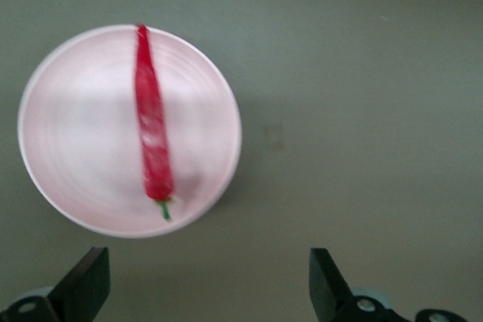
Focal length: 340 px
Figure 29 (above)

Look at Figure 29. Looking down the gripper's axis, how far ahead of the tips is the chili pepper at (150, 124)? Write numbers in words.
Seventeen centimetres
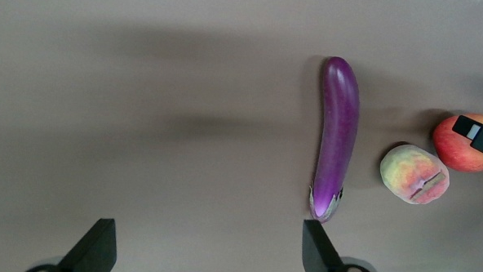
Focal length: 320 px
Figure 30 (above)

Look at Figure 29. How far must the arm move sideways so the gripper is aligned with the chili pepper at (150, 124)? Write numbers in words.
Left: seven centimetres
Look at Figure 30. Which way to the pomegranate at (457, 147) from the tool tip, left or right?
Right
